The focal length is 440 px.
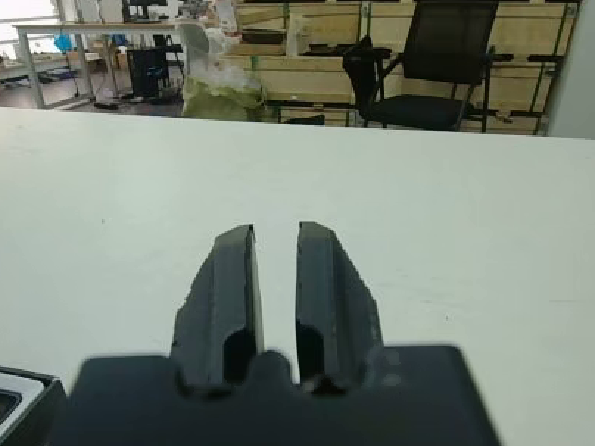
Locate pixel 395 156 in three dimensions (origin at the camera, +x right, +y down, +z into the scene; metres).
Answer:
(0.117, -0.079, 0.534)

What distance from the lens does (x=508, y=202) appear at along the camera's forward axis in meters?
0.412

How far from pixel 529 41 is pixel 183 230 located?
9.351 feet

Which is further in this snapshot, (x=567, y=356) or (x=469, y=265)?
(x=469, y=265)

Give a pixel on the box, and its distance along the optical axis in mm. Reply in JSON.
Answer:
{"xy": [16, 430], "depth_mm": 164}

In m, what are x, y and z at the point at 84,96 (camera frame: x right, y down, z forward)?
(-2.120, -1.258, 4.376)

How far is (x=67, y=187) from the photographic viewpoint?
44.8cm

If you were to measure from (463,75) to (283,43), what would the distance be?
133.9 cm

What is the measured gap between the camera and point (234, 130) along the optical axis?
64.2 centimetres

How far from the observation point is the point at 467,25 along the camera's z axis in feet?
7.789

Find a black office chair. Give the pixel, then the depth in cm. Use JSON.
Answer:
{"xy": [420, 68], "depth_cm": 253.2}

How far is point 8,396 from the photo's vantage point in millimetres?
177

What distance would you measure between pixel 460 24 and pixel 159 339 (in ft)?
8.501

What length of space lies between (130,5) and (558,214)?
4.015 m

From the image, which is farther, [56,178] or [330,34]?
[330,34]

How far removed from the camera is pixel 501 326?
25.6cm

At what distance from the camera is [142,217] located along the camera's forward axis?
1.265 ft

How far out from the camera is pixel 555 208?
40.1 centimetres

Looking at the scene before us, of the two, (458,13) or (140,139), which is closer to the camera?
(140,139)
